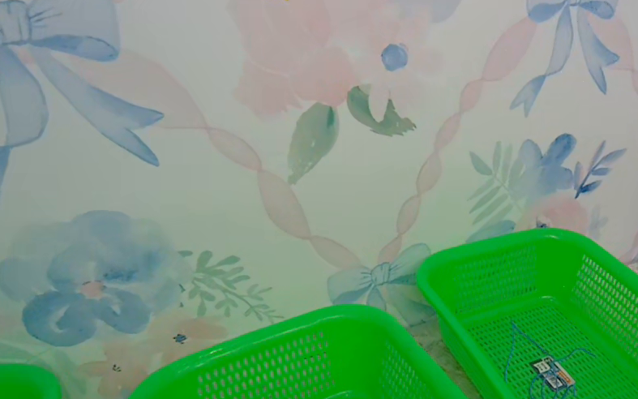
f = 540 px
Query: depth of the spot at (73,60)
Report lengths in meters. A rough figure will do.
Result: Approximately 0.56 m.
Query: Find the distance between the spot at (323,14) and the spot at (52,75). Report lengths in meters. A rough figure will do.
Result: Approximately 0.23 m.
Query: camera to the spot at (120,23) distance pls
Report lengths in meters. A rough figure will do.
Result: Approximately 0.55 m.
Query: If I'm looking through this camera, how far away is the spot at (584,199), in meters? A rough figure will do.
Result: Approximately 0.76 m.
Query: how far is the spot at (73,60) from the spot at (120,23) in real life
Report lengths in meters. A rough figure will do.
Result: Approximately 0.05 m.
